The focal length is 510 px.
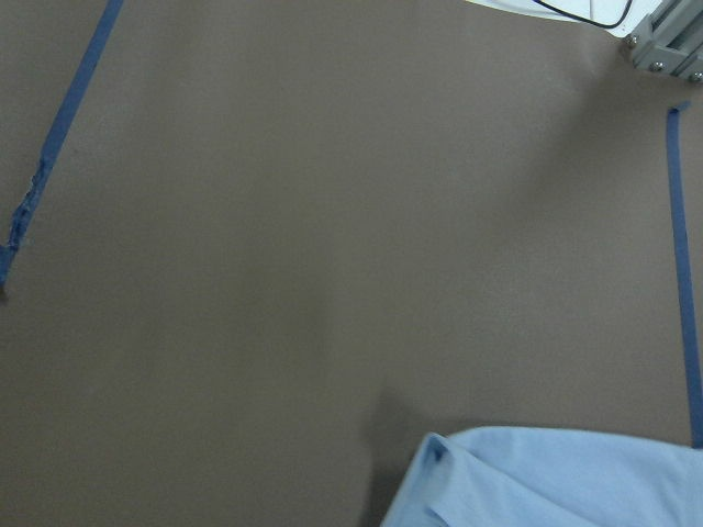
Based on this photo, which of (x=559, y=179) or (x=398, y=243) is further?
(x=559, y=179)

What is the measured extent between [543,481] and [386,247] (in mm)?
156

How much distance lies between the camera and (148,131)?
312mm

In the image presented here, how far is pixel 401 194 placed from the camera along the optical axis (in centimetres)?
32.4

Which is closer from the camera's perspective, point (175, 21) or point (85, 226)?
point (85, 226)

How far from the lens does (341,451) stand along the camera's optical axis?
0.266 m

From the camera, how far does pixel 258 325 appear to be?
0.283m

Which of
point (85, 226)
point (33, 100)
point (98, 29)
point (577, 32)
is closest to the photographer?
point (85, 226)

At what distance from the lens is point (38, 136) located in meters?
0.300

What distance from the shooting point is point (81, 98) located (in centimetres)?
31.3

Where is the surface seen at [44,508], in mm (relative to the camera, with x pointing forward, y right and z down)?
(238, -144, 114)

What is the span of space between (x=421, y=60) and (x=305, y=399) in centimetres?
24.6

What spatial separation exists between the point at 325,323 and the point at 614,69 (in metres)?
0.299

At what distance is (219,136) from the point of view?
0.319 m

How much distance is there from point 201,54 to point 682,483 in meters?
0.390

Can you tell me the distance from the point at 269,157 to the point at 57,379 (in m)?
0.170

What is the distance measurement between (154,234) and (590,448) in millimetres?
274

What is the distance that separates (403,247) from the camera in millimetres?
312

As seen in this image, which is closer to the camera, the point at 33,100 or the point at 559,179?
the point at 33,100

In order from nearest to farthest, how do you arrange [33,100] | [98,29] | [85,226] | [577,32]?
[85,226]
[33,100]
[98,29]
[577,32]

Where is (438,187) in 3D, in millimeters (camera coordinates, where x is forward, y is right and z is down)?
(330, 56, -51)

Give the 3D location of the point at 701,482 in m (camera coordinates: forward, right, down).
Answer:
(0.285, 0.197, 0.122)

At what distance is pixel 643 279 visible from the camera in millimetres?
329
